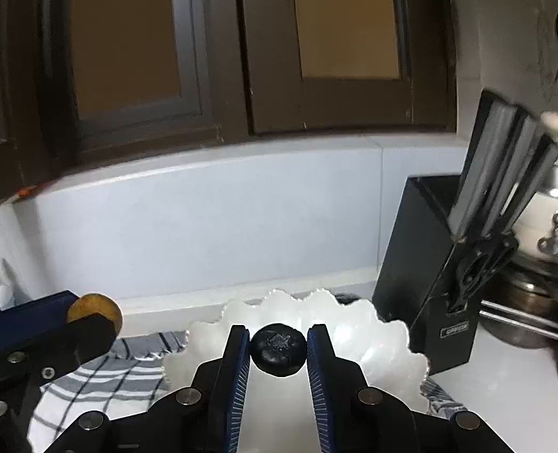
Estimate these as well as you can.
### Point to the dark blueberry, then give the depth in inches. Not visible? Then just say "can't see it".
(277,351), 4.7 in

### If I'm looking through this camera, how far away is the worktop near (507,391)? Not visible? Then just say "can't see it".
11.8 in.

